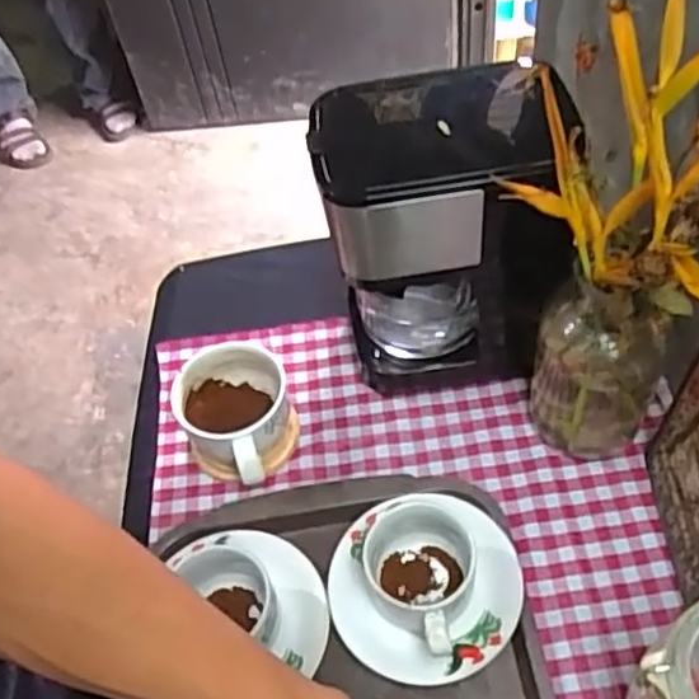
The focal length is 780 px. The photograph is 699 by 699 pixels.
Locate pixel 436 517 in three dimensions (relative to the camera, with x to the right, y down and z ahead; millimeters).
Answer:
(69, 133, 615)

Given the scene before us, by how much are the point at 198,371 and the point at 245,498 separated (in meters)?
0.118

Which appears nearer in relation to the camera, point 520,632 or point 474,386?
point 520,632

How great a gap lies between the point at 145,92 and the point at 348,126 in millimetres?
1418

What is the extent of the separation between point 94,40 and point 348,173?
4.724ft

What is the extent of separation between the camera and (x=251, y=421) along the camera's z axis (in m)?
0.653

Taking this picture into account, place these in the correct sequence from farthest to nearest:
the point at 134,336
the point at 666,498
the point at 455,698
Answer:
the point at 134,336 > the point at 666,498 > the point at 455,698

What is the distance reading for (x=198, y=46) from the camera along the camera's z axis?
169.8cm

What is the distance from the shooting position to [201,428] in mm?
644

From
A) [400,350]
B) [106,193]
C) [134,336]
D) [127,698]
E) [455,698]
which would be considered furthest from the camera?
[106,193]

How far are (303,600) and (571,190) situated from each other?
1.191ft

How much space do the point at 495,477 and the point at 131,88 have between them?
1520 mm

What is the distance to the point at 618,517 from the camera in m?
0.636

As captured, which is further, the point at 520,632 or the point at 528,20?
the point at 528,20

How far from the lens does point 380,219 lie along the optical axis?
549 mm

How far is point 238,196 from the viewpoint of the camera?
1.771m

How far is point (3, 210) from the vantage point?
1843 mm

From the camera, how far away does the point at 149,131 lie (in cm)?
193.2

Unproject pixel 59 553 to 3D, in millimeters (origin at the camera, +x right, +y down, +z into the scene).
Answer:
(-116, 81, 319)

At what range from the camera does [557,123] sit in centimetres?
51.6

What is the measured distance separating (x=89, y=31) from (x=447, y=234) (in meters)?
1.459

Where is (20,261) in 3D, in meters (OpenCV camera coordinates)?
(-0.718, -0.194, 1.755)

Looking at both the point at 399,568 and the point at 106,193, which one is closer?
the point at 399,568
